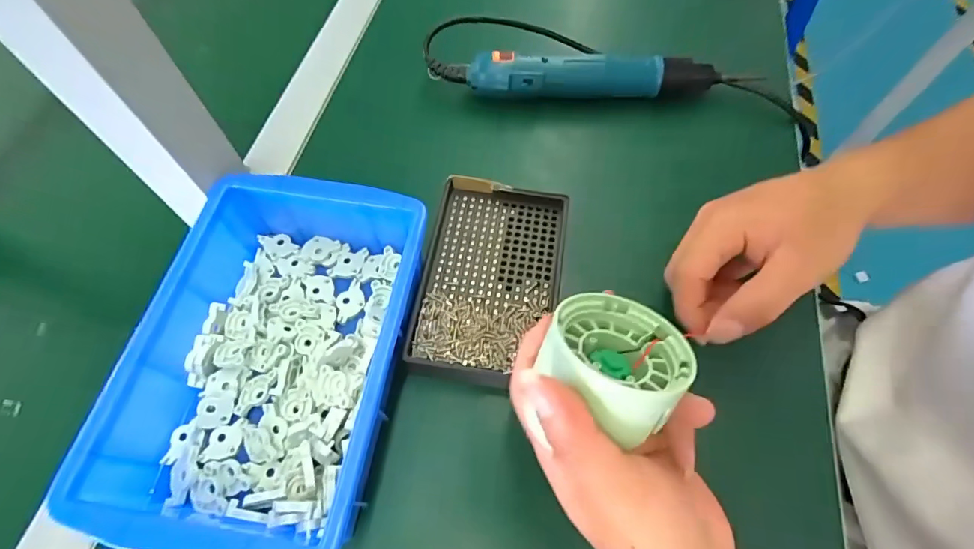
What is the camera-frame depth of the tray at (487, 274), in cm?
31.5
